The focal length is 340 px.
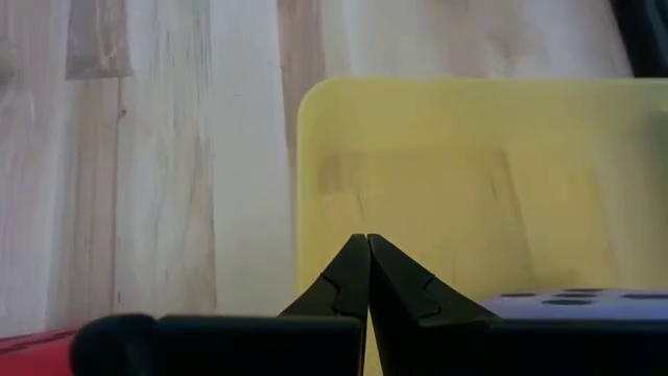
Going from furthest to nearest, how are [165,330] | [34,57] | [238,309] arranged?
[34,57]
[238,309]
[165,330]

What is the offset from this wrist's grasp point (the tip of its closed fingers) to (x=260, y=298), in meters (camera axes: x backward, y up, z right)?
(-0.073, -0.040, -0.051)

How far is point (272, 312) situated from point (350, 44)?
169 mm

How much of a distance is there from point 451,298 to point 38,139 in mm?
242

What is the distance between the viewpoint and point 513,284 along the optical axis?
189mm

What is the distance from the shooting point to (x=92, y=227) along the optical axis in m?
0.188

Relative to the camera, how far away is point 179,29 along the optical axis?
0.217 m

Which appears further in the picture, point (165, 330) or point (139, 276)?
point (139, 276)

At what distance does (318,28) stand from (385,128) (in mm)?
84

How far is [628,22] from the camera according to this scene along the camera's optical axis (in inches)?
8.74

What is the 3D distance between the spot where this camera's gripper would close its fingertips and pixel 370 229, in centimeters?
8.4

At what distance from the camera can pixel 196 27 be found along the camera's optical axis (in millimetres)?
217

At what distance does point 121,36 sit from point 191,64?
0.163 feet

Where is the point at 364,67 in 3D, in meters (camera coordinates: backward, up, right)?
(-0.216, 0.077, 0.018)

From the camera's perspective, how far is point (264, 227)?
0.627ft

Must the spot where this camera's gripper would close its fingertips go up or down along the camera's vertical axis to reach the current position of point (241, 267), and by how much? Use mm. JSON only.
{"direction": "down", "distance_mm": 25}

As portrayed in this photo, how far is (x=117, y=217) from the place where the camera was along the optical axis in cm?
18.9

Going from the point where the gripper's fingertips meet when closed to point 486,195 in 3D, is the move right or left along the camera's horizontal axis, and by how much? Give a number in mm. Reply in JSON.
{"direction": "right", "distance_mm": 78}

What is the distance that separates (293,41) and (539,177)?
173 millimetres

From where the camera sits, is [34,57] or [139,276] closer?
[139,276]

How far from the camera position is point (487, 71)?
218mm

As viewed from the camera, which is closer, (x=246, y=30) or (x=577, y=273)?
(x=577, y=273)

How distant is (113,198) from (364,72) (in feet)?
0.545

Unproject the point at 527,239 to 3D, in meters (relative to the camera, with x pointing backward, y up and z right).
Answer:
(-0.194, -0.029, 0.110)

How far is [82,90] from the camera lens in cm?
20.5

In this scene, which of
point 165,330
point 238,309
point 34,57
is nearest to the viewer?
point 165,330

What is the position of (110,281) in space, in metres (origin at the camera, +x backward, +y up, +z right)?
(-0.182, -0.050, -0.121)
